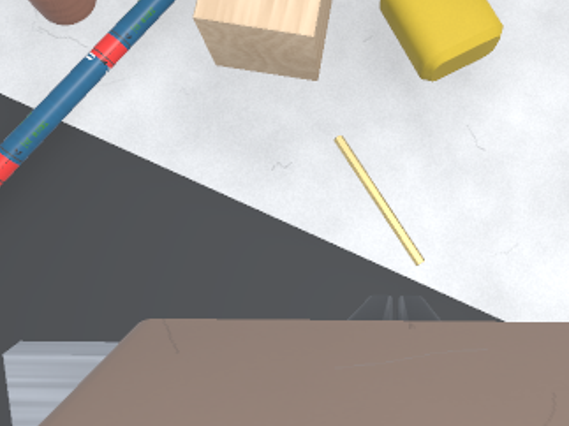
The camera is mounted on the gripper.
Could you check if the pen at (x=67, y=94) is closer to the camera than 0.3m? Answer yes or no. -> Yes
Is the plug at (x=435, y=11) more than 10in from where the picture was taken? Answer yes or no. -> No
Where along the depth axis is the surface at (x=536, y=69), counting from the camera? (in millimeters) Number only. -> 209
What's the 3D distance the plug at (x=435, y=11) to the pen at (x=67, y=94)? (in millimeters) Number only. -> 123
